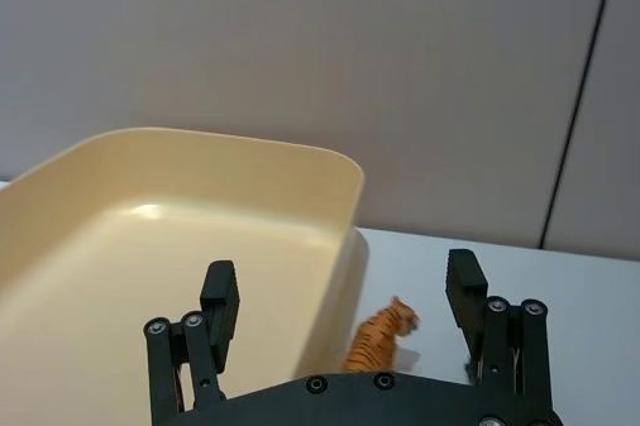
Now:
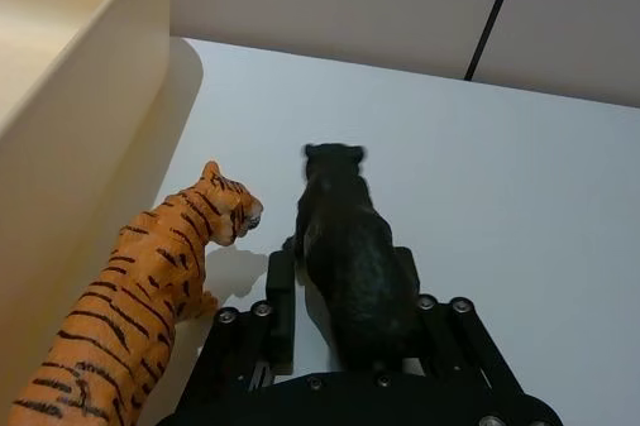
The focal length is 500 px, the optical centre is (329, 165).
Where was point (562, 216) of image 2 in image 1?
[608, 339]
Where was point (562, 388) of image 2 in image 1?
out of view
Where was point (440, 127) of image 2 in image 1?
[521, 280]
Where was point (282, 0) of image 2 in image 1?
[415, 204]
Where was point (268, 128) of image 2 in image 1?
[411, 281]
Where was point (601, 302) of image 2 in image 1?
[634, 393]
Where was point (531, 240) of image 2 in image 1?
[586, 353]
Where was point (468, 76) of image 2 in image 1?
[540, 246]
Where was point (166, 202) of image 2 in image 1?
[379, 313]
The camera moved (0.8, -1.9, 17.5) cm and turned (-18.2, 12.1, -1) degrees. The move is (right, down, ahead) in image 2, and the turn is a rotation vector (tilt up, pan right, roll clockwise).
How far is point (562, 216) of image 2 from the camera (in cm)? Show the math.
Same point in image 1: (608, 339)
Lens distortion: small
Without the rotation = (608, 339) rotated by (18.2, -12.1, 1) degrees = (470, 169)
Shift in x = 470 - 562 = -92 px
Pixels from centre = 470 - 329 = 141 px
Depth = (focal length * move right - pixels from centre * move ahead) / shift = (500 * 0.8 - 141 * 17.5) / (-92) = (400 - 2467.5) / (-92) = -2067.5 / (-92) = 22.5 cm
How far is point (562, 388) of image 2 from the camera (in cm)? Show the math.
Same point in image 1: out of view, so can't triangulate
Depth by eye ≈ 17.3 cm
